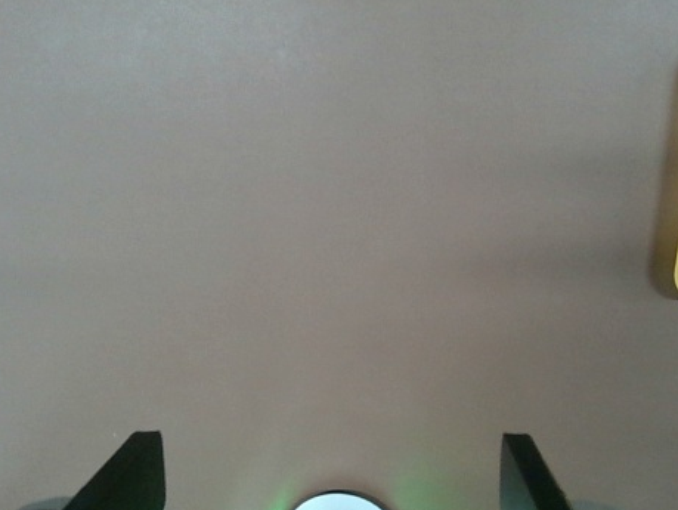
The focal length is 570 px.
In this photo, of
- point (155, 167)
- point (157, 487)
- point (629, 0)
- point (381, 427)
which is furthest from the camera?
point (381, 427)

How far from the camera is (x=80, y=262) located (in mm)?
671

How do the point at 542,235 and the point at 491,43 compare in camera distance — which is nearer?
the point at 491,43

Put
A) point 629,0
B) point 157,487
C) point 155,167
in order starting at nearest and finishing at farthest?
point 157,487 → point 629,0 → point 155,167

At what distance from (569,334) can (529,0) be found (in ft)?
1.141

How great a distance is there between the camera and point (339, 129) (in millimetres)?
587

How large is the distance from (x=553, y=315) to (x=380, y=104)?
29.3 centimetres

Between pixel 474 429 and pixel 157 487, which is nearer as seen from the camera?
pixel 157 487

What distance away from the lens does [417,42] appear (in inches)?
21.78

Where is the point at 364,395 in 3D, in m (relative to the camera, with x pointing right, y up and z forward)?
(0.030, -0.165, 0.671)

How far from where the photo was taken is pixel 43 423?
74.4cm

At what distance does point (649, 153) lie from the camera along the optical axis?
553 millimetres

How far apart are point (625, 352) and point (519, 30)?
1.188 feet

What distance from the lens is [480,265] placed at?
60.9 centimetres

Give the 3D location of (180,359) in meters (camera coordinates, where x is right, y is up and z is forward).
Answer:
(-0.187, -0.125, 0.690)

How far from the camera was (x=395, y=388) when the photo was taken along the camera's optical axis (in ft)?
2.177

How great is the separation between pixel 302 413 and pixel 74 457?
1.026 feet

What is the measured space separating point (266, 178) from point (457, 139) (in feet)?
0.665

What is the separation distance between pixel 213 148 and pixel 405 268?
0.789ft

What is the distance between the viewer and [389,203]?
603 millimetres

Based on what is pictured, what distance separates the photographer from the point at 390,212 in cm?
60.5

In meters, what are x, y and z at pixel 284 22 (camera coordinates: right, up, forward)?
(-0.053, 0.228, 0.564)

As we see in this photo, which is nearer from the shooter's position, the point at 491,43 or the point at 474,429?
the point at 491,43
